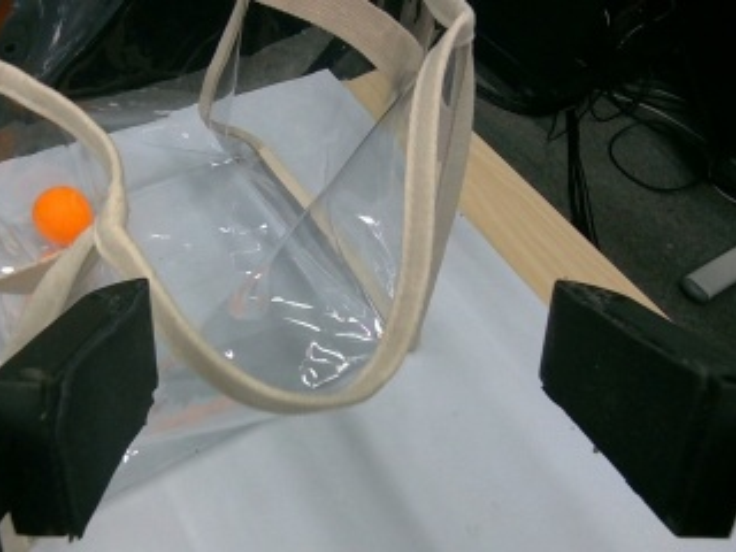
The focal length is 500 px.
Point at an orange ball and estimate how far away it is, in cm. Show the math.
Pixel: (63, 212)
Edge pixels: (41, 232), (81, 193)
Apparent size = √((81 − 41)² + (232 − 193)²) = 56 px
Actual size ≈ 3.5 cm
Distance from the camera = focal length × actual size / apparent size = 500 × 3.5 / 56 = 31.2 cm
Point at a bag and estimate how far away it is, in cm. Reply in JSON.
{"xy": [270, 180], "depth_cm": 39.5}
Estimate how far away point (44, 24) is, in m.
0.252
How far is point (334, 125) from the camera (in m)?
0.440
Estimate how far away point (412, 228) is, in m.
0.153
